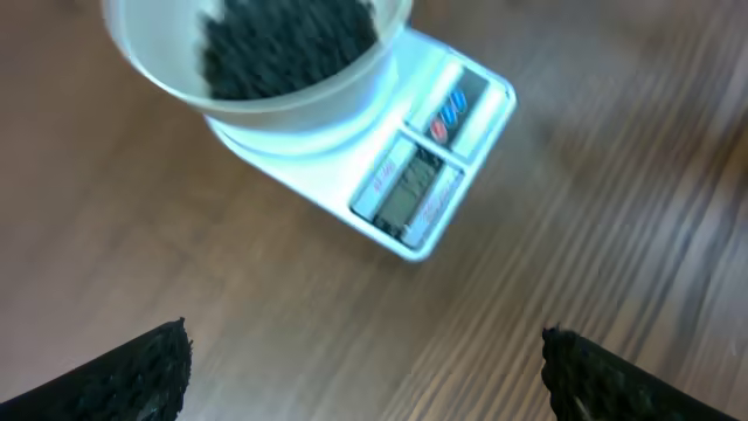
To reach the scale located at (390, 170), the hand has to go right.
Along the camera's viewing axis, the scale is 26.1 cm out.
